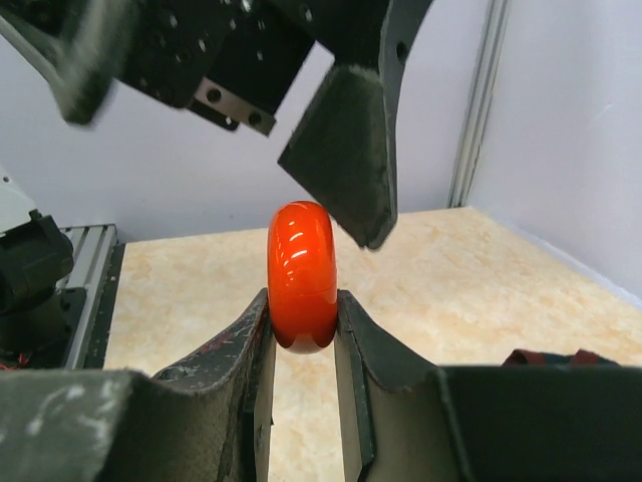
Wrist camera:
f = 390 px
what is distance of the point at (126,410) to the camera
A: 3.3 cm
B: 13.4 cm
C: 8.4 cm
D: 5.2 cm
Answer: A: 3.3 cm
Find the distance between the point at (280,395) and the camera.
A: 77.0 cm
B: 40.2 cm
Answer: B: 40.2 cm
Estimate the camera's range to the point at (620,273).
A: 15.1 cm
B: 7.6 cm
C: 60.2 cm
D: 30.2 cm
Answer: C: 60.2 cm
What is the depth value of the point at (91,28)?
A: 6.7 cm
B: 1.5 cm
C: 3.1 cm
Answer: A: 6.7 cm
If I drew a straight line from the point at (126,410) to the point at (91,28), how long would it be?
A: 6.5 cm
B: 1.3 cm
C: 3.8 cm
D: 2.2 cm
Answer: A: 6.5 cm
